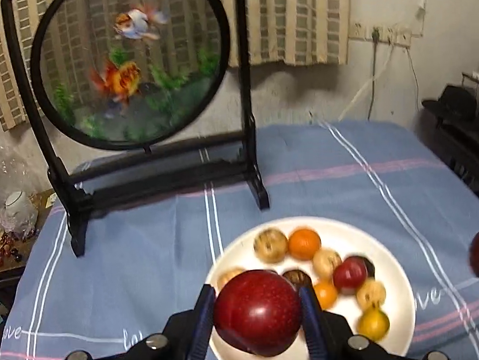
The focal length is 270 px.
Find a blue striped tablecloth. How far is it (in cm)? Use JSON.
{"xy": [133, 259], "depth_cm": 38.1}
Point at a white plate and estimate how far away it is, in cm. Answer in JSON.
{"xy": [404, 295], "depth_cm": 29.1}
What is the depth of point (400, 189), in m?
0.452
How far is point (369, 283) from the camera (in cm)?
29.6
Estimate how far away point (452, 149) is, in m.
0.961
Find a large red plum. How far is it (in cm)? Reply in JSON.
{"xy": [259, 311], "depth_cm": 10.0}
